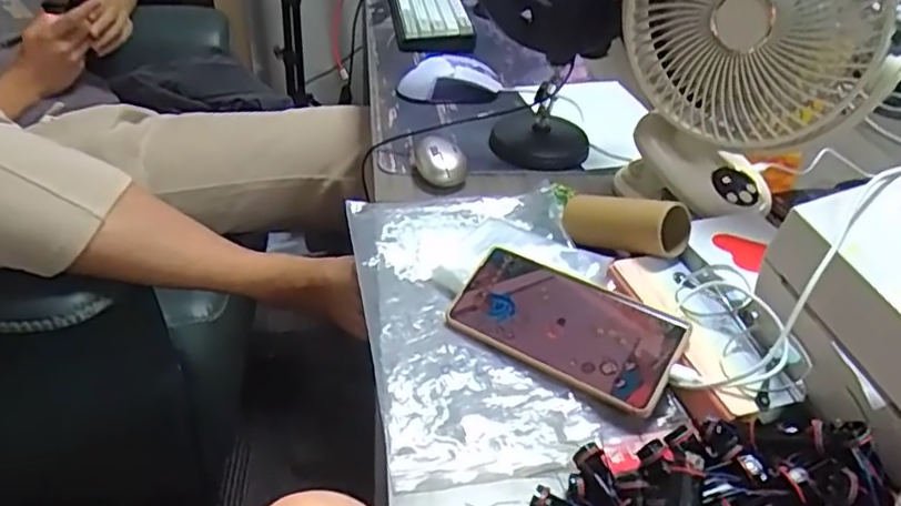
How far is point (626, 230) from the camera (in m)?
0.55
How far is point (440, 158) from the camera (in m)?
0.67
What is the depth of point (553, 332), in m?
0.48
